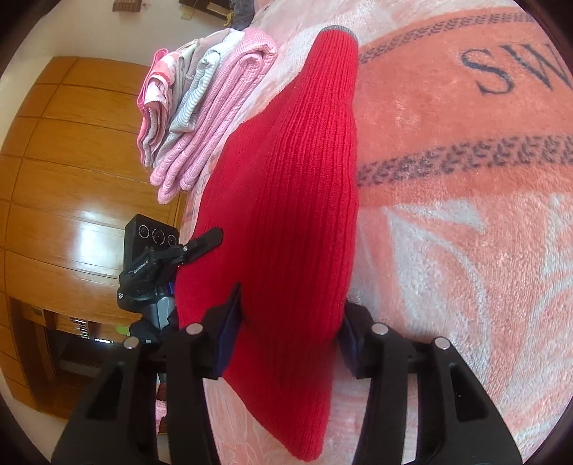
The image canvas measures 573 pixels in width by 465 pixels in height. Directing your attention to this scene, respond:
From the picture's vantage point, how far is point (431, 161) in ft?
0.25

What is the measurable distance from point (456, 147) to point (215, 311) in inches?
5.10

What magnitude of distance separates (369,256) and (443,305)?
42mm

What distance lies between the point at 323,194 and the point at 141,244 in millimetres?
230

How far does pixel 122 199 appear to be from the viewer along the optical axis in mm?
1323

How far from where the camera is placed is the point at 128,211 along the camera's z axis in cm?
135.8

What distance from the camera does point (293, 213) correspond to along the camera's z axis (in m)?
0.09

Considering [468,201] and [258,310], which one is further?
[258,310]

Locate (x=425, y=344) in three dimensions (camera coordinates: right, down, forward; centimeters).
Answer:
(5.4, 4.3, 6.5)

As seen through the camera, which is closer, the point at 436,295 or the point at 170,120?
the point at 436,295

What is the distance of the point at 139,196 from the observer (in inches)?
55.85

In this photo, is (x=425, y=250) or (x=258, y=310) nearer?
(x=425, y=250)

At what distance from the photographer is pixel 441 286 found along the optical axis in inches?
2.64

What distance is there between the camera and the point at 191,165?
1.532ft

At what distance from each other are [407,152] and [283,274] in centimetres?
8.1

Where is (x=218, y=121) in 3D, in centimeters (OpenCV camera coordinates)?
(-13.5, -22.0, 37.1)

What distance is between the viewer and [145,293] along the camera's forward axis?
0.652 feet

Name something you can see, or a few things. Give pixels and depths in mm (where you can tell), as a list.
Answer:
- wooden wardrobe [72, 161]
- blanket [465, 250]: 61 mm
